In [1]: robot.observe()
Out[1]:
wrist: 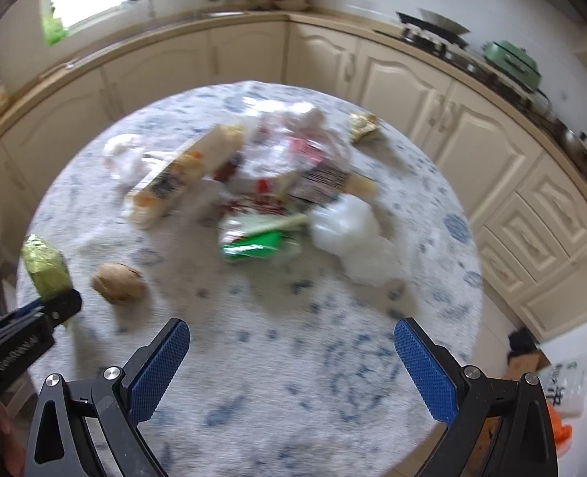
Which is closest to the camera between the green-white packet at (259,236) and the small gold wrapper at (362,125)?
The green-white packet.

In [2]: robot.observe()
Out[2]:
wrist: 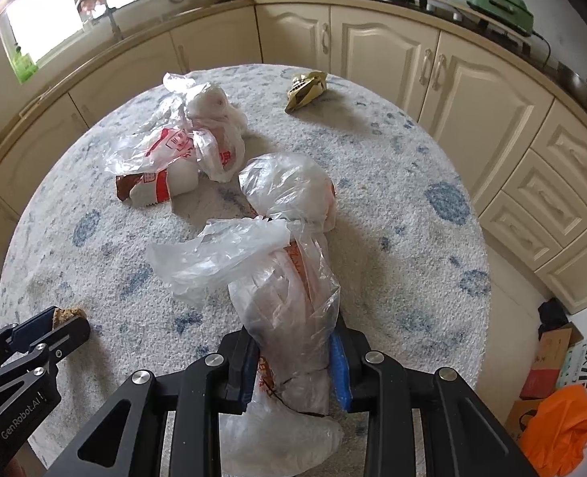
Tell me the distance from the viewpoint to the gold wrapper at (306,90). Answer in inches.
8.0 inches.

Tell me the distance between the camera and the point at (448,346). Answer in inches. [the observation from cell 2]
4.2 inches.

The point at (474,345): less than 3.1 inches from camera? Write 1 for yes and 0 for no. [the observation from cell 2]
0

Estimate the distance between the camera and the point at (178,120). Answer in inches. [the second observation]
5.3 inches.

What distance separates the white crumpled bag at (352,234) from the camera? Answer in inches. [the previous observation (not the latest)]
6.4 inches.

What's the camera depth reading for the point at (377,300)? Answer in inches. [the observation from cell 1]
7.0 inches.

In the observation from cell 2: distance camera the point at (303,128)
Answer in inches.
7.9 inches.

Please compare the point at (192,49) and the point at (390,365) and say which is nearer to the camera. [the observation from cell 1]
The point at (390,365).

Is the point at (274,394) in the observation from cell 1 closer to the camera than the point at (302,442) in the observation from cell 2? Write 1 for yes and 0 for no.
0

